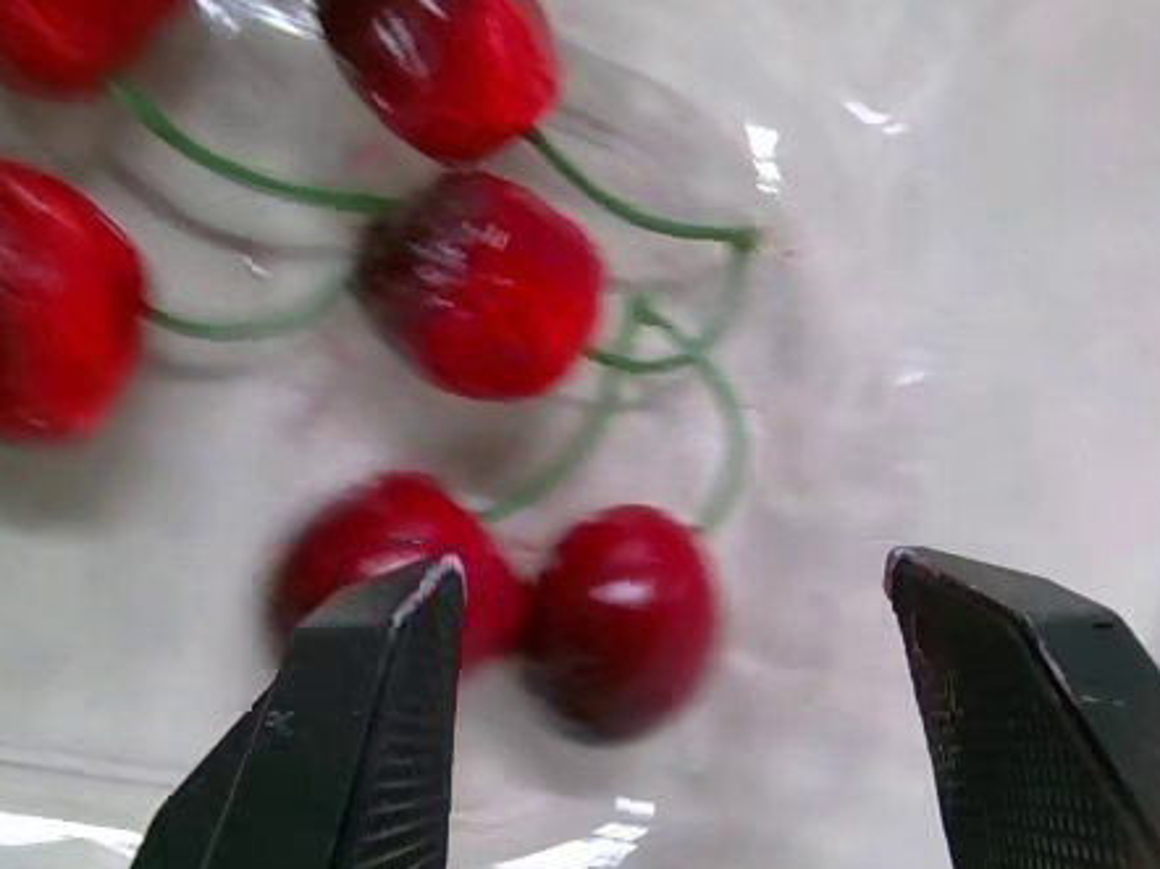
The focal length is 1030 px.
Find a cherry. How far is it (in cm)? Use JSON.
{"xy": [620, 626], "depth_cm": 13.8}
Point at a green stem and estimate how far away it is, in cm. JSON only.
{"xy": [345, 200], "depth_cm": 13.5}
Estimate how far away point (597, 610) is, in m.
0.138
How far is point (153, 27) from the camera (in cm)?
11.9
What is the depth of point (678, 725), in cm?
15.2
